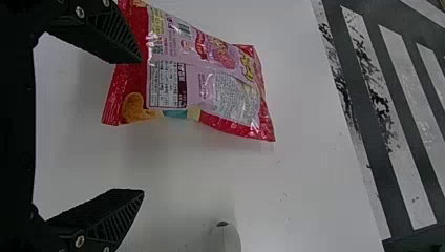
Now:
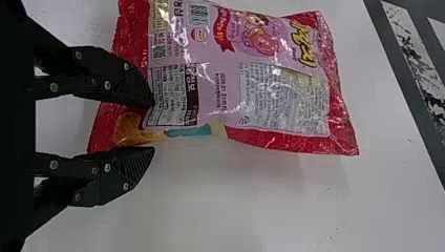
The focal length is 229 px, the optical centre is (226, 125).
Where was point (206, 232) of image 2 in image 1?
[197, 195]
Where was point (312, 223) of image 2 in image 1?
[268, 190]
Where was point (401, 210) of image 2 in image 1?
[329, 182]
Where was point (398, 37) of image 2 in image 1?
[353, 40]
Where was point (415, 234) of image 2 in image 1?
[336, 198]
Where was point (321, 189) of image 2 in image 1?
[275, 167]
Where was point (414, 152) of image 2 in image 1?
[342, 143]
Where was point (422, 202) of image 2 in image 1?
[344, 177]
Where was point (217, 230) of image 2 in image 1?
[204, 193]
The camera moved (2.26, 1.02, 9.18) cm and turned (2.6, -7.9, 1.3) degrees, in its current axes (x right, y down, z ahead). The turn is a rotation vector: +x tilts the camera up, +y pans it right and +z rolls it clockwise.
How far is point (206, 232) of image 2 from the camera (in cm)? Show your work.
Match in image 1: (197, 195)
Lens distortion: small
Without the rotation = (197, 195) rotated by (-2.6, 7.9, -1.3) degrees = (230, 206)
Disparity in y = 206 − 232 = -26 px
Pixels from centre = 206 − 125 = 81 px
Depth = (focal length × move down − pixels from centre × move ahead) ÷ disparity = (229 × 1.02 − 81 × 9.18) ÷ (-26) = (233.58 − 743.58) ÷ (-26) = -510 ÷ (-26) = 19.6 cm
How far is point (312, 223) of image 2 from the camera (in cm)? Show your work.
Match in image 1: (268, 190)
Lens distortion: small
Without the rotation = (268, 190) rotated by (-2.6, 7.9, -1.3) degrees = (304, 203)
Disparity in y = 203 − 223 = -20 px
Pixels from centre = 203 − 125 = 78 px
Depth = (focal length × move down − pixels from centre × move ahead) ÷ disparity = (229 × 1.02 − 78 × 9.18) ÷ (-20) = (233.58 − 716.04) ÷ (-20) = -482.46 ÷ (-20) = 24.1 cm
